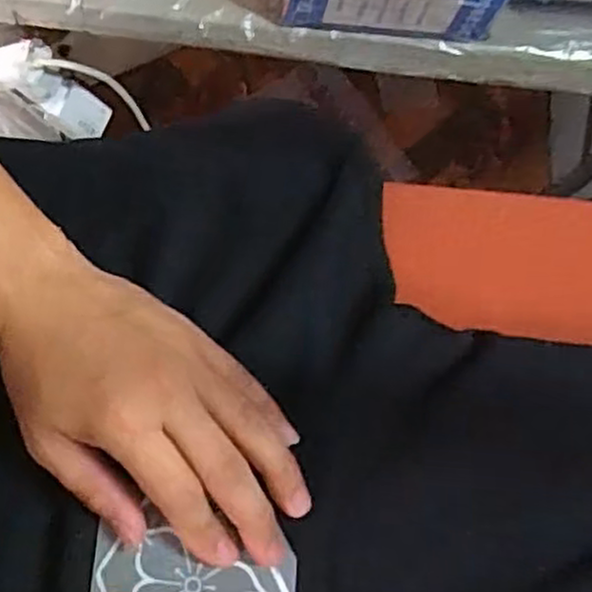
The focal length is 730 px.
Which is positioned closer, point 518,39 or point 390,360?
point 390,360

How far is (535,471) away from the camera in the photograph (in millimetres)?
365

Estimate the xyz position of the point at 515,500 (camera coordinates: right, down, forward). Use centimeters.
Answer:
(9.6, 9.1, 36.3)

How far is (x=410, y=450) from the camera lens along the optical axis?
0.357 m

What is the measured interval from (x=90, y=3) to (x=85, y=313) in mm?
359

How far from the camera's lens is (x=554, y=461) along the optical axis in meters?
0.367

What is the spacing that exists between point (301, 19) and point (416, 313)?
29.7 cm

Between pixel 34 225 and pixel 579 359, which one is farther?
pixel 579 359

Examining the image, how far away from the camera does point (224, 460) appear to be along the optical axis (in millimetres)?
316

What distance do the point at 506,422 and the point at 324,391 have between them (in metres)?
0.083

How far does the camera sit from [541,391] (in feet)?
1.217

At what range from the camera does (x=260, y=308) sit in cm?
37.0

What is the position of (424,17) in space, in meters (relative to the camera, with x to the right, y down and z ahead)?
(0.093, -0.210, 0.559)

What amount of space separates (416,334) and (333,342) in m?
0.040

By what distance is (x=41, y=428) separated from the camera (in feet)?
1.012

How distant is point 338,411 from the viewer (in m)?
0.359

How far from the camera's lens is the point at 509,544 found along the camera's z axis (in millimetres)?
360

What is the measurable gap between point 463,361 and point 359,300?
5.5 centimetres

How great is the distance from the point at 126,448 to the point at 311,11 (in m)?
0.389

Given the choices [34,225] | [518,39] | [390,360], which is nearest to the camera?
[34,225]

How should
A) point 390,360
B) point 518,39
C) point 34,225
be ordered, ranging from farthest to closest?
point 518,39 > point 390,360 > point 34,225

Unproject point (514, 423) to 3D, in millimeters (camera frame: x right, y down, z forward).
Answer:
(97, 57, 366)
